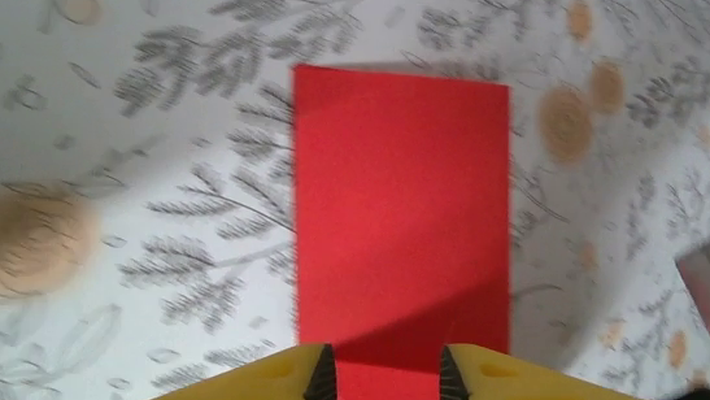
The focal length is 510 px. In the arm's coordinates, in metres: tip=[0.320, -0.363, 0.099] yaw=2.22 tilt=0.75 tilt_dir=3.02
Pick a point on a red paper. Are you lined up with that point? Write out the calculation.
Red paper: at (400, 207)
Going straight down, the gripper lands at: (247, 301)
Offset right in the image ≈ 0.058 m
Offset up in the image ≈ 0.030 m
Image right, in the arm's axes = (cos(yaw), sin(yaw)) = (cos(2.22), sin(2.22)) = (-0.605, 0.797)
Image up, in the arm's axes = (-sin(yaw), cos(yaw)) = (-0.797, -0.605)
Move = offset right × image right + offset up × image up = 0.058 × (-0.605, 0.797) + 0.030 × (-0.797, -0.605) = (-0.059, 0.028) m
New position = tip + move = (0.320, -0.363) + (-0.059, 0.028) = (0.261, -0.335) m
Distance to move = √((-0.059)² + 0.028²) = 0.065 m
Lined up (within 0.02 m)? 0.065 ≥ 0.02, so no
